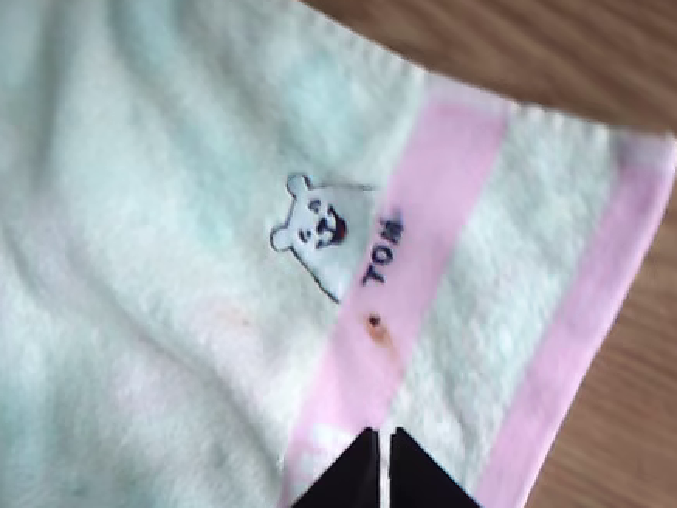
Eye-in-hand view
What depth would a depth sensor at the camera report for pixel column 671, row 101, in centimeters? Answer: 16.2
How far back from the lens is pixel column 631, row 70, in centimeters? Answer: 16.6
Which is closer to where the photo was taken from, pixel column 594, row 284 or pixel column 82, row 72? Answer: pixel column 594, row 284
